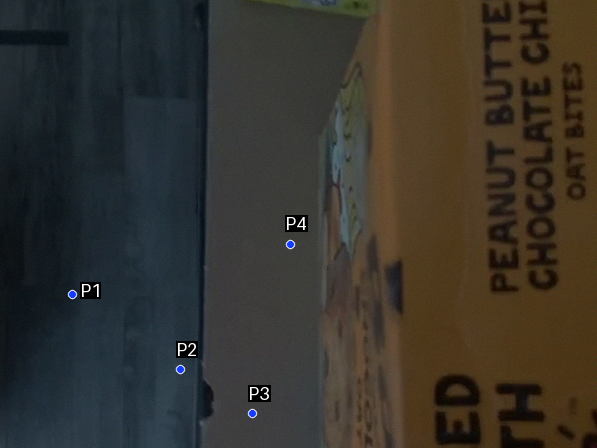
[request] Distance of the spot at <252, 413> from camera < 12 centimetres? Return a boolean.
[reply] false
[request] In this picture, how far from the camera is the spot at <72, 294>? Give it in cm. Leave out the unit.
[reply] 93.9
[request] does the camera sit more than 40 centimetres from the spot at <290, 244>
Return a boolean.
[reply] false
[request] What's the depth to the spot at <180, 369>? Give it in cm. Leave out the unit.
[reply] 95.1
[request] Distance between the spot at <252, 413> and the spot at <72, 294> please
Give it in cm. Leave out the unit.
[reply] 74.5
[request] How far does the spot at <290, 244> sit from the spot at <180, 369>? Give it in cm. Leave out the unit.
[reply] 73.7
